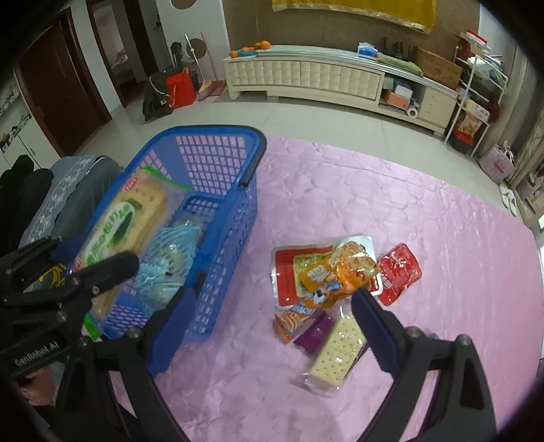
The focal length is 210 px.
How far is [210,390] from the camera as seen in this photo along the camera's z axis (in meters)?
0.19

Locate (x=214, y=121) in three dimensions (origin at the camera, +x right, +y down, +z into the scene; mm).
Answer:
(-415, -779, 1284)

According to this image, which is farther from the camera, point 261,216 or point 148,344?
point 261,216

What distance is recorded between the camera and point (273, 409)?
0.18 meters

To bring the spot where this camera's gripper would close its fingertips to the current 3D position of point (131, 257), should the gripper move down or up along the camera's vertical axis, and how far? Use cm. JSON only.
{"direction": "up", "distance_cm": 2.0}

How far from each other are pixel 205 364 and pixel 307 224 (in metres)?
0.24

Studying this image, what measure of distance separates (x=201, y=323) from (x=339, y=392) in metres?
0.18

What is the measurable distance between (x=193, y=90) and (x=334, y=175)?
5.916 ft

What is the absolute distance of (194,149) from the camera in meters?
0.27

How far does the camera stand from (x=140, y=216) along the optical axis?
120 mm

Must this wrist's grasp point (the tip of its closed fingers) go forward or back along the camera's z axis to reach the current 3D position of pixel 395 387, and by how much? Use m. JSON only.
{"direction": "back", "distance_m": 0.087}

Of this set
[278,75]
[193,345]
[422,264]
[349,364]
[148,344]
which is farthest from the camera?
[278,75]

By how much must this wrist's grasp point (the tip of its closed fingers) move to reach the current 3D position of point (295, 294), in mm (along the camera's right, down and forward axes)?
(27, 43, 121)

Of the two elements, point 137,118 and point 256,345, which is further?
point 137,118

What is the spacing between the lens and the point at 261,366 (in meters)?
0.21

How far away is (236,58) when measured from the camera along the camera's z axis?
110.1 centimetres

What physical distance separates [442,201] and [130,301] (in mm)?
566

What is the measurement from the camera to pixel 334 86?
113.4 cm

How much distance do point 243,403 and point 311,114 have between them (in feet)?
4.82

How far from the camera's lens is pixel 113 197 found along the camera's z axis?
202mm

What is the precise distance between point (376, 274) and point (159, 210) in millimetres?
247

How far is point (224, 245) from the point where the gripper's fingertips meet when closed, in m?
0.08

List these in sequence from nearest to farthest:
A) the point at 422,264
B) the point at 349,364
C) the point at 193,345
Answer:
the point at 349,364
the point at 193,345
the point at 422,264

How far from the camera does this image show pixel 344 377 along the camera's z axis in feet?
0.63

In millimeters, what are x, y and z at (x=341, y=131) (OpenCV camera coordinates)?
(419, -611, 1119)

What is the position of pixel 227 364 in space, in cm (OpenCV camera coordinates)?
(-5.5, 16.1, 21.0)
